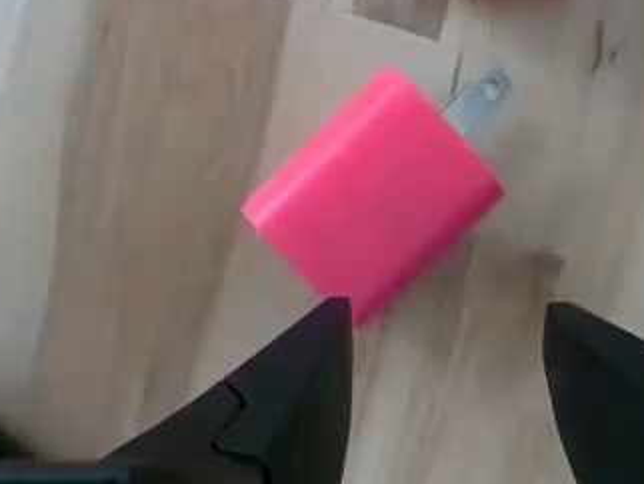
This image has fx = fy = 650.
The fingertips would draw even with the pink charger block @ (375, 193) after a forward move of 2.2 centimetres.
